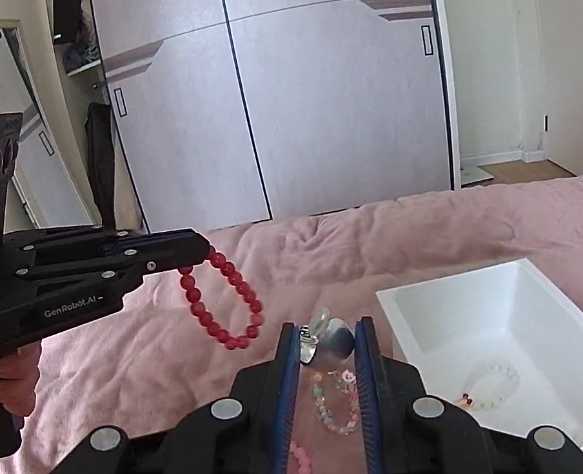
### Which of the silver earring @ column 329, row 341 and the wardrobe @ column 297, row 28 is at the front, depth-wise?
The silver earring

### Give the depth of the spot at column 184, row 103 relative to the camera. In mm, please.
1621 millimeters

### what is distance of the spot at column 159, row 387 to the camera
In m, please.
0.422 meters

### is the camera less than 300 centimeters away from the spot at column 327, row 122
Yep

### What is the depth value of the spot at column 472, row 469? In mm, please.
57 millimeters

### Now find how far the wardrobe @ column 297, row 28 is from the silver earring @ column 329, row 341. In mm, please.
1610 millimeters

